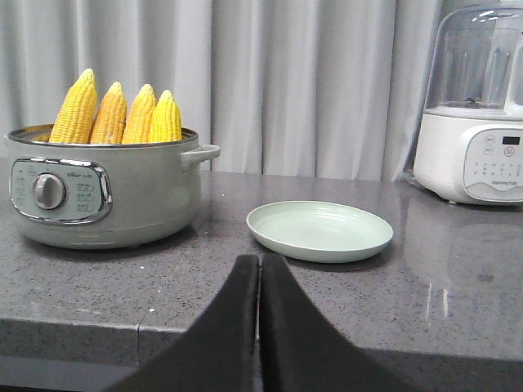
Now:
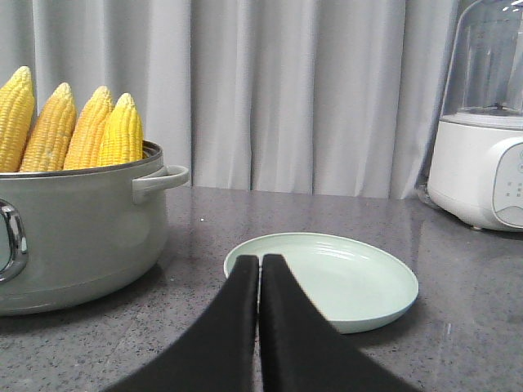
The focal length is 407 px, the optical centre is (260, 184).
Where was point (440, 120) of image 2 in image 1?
[424, 113]
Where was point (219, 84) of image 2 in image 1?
[234, 82]
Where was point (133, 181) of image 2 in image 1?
[181, 154]
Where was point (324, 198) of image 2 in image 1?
[325, 180]
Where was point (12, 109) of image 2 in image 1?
[82, 102]
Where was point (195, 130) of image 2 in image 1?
[214, 122]
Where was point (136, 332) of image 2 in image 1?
[186, 261]
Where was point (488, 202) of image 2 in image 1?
[460, 179]
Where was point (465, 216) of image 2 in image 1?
[442, 192]
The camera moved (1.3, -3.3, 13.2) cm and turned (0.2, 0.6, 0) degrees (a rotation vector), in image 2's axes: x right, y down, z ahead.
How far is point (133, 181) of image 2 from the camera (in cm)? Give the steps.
In image 1: (181, 154)
Lens distortion: small
With the camera's turn undone = (181, 154) rotated by (-0.2, -0.6, 0) degrees = (177, 155)
Parallax in x = 177 - 133 = 44 px
Pixels from centre = 177 - 260 = -83 px
Depth = (focal length × move right - pixels from centre × move ahead) / parallax = (407 × 1.3 - (-83) × 13.2) / 44 = (529.1 - (-1095.6)) / 44 = 1624.7 / 44 = 36.9 cm
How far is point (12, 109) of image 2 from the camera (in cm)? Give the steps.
In image 1: (82, 102)
Lens distortion: small
With the camera's turn undone = (82, 102) rotated by (-0.2, -0.6, 0) degrees = (77, 103)
Parallax in x = 77 - 12 = 65 px
Pixels from centre = 77 - 260 = -183 px
Depth = (focal length × move right - pixels from centre × move ahead) / parallax = (407 × 1.3 - (-183) × 13.2) / 65 = (529.1 - (-2415.6)) / 65 = 2944.7 / 65 = 45.3 cm
